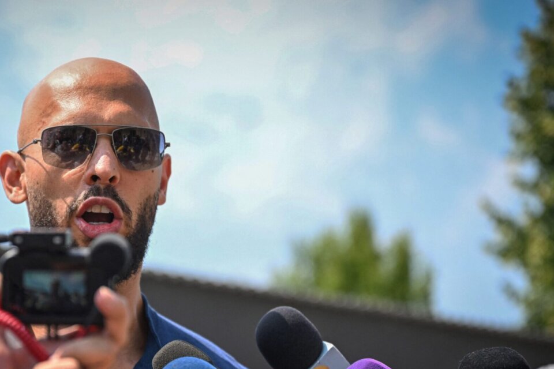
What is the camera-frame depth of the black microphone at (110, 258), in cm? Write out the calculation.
Opposite edges: (112, 233), (112, 282)
True size across the line of sight ≈ 9.2 cm
Size in pixels = 282 − 233 = 49 px
Focal length ≈ 770 px
Depth = focal length × true size / size in pixels = 770 × 9.2 / 49 = 144.6 cm
